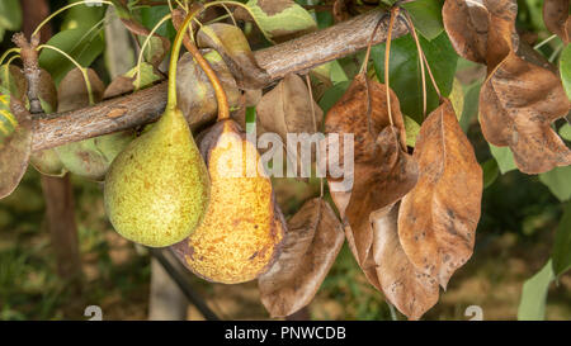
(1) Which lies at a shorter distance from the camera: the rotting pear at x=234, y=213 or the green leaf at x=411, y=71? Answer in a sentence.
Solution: In the comparison between the rotting pear at x=234, y=213 and the green leaf at x=411, y=71, the closer to the camera is the rotting pear.
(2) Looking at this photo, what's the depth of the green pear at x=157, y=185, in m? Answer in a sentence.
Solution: The green pear at x=157, y=185 has a depth from the camera of 0.519 m.
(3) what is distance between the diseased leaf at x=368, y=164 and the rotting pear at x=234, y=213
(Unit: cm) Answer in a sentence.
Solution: The rotting pear at x=234, y=213 lies at a distance from the diseased leaf at x=368, y=164 of about 7.8 cm.
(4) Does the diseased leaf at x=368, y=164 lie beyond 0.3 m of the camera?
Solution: Yes.
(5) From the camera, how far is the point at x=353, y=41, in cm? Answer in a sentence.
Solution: Relative to the camera, the point at x=353, y=41 sits at a depth of 56.6 cm.
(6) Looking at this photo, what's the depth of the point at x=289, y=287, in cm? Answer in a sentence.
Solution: The point at x=289, y=287 sits 59.1 cm from the camera.
